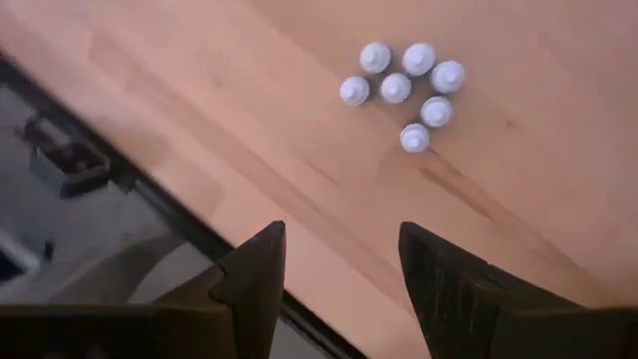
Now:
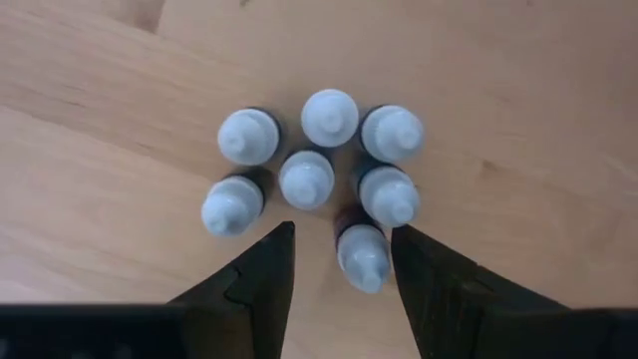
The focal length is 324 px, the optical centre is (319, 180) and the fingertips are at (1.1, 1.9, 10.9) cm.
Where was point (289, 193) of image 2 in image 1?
[385, 89]
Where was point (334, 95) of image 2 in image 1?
[424, 46]
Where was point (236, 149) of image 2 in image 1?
[368, 59]
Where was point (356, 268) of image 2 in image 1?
[405, 138]
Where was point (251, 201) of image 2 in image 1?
[365, 89]
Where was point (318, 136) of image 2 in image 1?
[408, 65]
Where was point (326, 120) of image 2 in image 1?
[414, 57]
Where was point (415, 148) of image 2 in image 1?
[456, 84]
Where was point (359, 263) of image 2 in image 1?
[408, 138]
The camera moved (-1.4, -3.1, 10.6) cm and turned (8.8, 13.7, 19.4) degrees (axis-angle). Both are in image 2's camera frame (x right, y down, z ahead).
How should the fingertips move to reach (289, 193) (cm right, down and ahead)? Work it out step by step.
Same point in image 1: (385, 89)
Lens distortion: small
With the camera's turn undone = (385, 89) rotated by (-8.8, -13.7, -19.4) degrees = (283, 138)
Disparity in y = 138 - 193 = -55 px
Pixels from centre = 138 - 180 = -42 px
Depth = (focal length * move down - pixels from centre * move ahead) / disparity = (324 * (-3.1) - (-42) * 10.6) / (-55) = (-1004.4 - (-445.2)) / (-55) = -559.2 / (-55) = 10.2 cm
Right of the camera = (x - centre x) * depth / focal length = (289 - 319) * 10.2 / 324 = -0.9 cm
Down from the camera = (y - centre y) * depth / focal length = (193 - 180) * 10.2 / 324 = 0.4 cm
From the fingertips = (right, down, depth) - fingertips = (-0.9, 0.4, 10.2) - (1.1, 1.9, 10.9) = (-2.0, -1.5, -0.7) cm
Between the fingers? maybe
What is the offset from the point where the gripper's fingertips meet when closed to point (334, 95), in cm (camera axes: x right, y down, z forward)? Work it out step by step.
Same point in image 1: (424, 46)
Lens distortion: small
With the camera's turn undone = (424, 46) rotated by (-8.8, -13.7, -19.4) degrees = (303, 92)
Disparity in x = 303 - 334 = -31 px
Pixels from centre = 303 - 319 = -16 px
Depth = (focal length * move right - pixels from centre * move ahead) / disparity = (324 * (-1.4) - (-16) * 10.6) / (-31) = (-453.6 - (-169.6)) / (-31) = -284 / (-31) = 9.2 cm
Right of the camera = (x - centre x) * depth / focal length = (334 - 319) * 9.2 / 324 = 0.4 cm
Down from the camera = (y - centre y) * depth / focal length = (95 - 180) * 9.2 / 324 = -2.4 cm
From the fingertips = (right, down, depth) - fingertips = (0.4, -2.4, 9.2) - (1.1, 1.9, 10.9) = (-0.7, -4.3, -1.7) cm
Between the fingers? no
